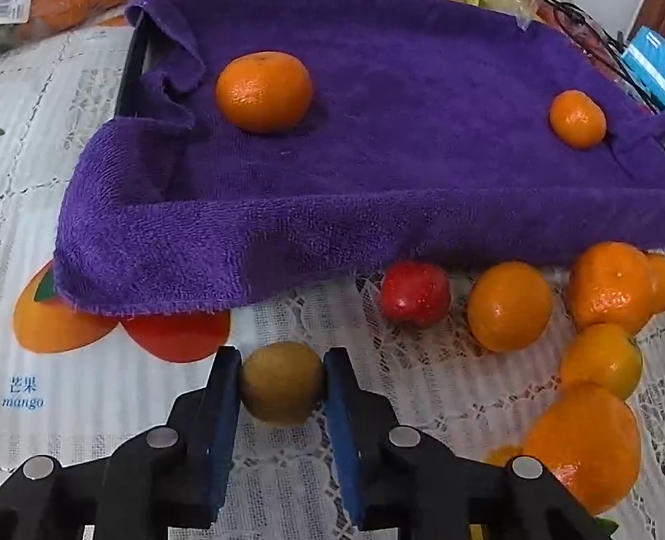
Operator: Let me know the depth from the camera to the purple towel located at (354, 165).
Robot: About 0.177 m
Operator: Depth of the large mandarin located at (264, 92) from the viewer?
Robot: About 0.156 m
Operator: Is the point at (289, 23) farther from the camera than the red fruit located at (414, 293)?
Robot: Yes
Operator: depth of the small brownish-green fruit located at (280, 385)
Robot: About 0.108 m
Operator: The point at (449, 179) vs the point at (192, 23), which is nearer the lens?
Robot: The point at (449, 179)
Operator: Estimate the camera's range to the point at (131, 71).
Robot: About 0.150 m
